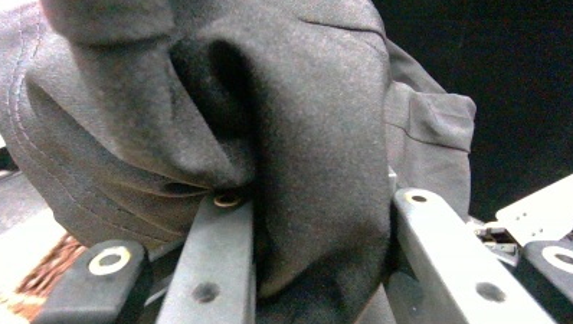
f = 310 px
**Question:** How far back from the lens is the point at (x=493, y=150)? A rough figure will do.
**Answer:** Estimated at 100cm.

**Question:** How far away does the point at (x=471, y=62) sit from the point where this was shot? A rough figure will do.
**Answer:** The camera is 93cm from the point at (x=471, y=62).

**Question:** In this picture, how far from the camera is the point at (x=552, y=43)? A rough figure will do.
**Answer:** I'd say 81cm.

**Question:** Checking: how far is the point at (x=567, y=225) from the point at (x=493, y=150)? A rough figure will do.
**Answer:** Estimated: 84cm.

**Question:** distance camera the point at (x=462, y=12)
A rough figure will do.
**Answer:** About 89cm from the camera.

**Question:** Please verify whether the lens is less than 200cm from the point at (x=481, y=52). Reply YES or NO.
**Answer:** YES

